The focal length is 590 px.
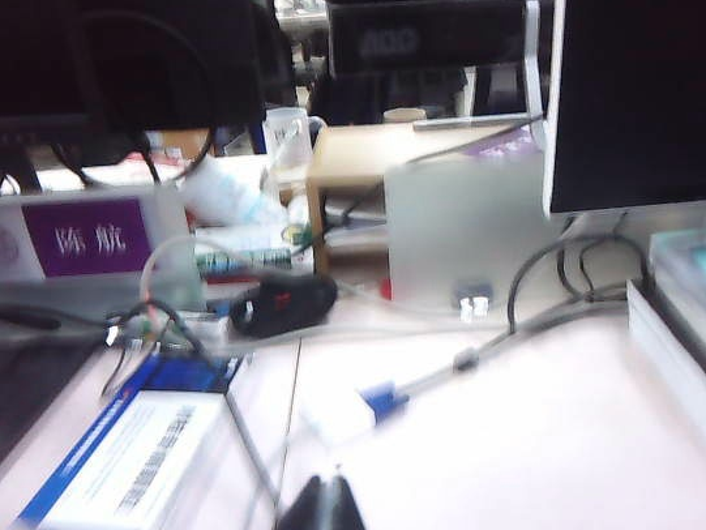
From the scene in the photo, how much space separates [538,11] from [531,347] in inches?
14.46

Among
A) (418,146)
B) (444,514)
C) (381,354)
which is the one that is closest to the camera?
(444,514)

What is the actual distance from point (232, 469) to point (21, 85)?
1.239ft

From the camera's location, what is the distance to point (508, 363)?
54.8 cm

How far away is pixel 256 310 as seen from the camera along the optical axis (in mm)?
613

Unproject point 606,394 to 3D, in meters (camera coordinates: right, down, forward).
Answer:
(0.215, 0.111, 0.496)

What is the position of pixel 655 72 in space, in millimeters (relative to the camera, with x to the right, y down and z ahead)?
(188, -119, 359)

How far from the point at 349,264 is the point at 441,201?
0.538 feet

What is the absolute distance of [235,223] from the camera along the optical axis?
0.703 m

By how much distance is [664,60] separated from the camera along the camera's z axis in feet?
1.166

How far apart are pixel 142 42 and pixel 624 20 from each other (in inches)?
17.99

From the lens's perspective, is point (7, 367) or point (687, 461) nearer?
point (687, 461)

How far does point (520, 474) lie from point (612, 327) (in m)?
0.223

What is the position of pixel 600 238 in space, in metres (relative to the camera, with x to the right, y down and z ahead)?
(0.246, -0.027, 0.577)

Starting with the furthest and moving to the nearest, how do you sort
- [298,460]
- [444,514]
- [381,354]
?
1. [381,354]
2. [298,460]
3. [444,514]

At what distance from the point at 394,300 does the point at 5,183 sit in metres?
0.427

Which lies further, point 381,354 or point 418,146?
point 418,146

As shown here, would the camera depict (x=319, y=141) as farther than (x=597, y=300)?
Yes

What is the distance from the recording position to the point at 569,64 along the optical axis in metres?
0.358

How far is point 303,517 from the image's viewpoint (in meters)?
0.087

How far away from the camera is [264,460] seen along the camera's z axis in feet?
1.553

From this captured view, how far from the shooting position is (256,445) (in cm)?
48.8

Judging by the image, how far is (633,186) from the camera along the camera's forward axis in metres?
0.391
